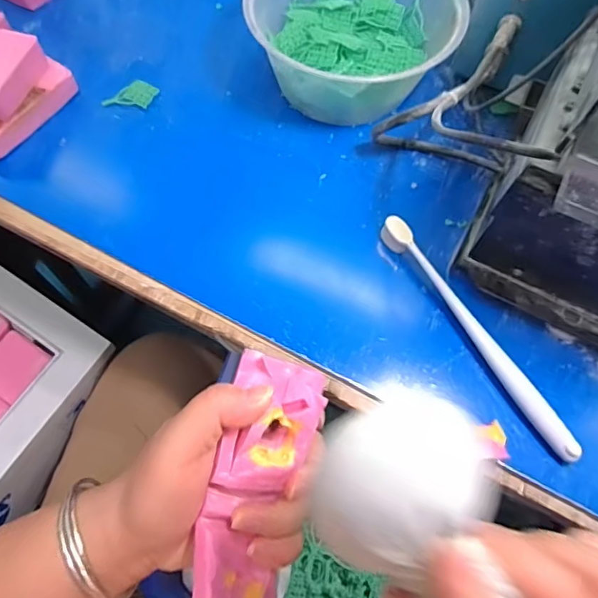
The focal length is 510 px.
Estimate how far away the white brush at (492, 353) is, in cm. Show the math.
Edges: (385, 220), (575, 463)
True size across the view ≈ 20.2 cm
Apparent size = √((575 - 385)² + (463 - 220)²) = 308 px
Distance from the camera = focal length × true size / apparent size = 510 × 20.2 / 308 = 33.4 cm
